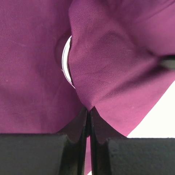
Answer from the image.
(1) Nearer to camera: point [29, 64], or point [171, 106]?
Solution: point [29, 64]
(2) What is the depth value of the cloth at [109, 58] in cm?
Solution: 13.9
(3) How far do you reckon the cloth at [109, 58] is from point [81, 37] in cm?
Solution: 3.4
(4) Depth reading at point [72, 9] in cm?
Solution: 12.0
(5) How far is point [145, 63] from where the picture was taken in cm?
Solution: 15.6
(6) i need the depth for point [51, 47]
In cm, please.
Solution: 15.0
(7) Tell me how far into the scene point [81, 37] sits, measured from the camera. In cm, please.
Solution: 12.4
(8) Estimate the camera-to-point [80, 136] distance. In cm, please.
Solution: 7.3
